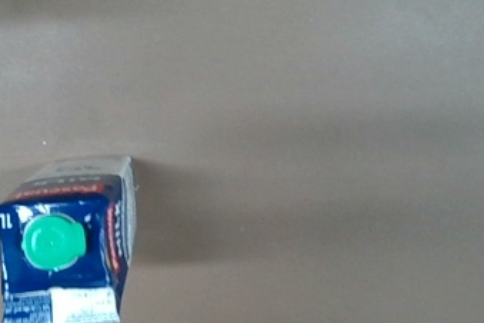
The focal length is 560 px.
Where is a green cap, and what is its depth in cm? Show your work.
Location: (54, 237)
Edge pixels: (22, 242), (84, 242)
Size in the image = 84 − 22 = 62 px
Real size ≈ 3.6 cm
Depth = focal length × real size / size in the image = 560 × 3.6 / 62 = 32.5 cm
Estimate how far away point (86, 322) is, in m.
0.317
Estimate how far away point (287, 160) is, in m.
0.511
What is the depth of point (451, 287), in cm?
53.7
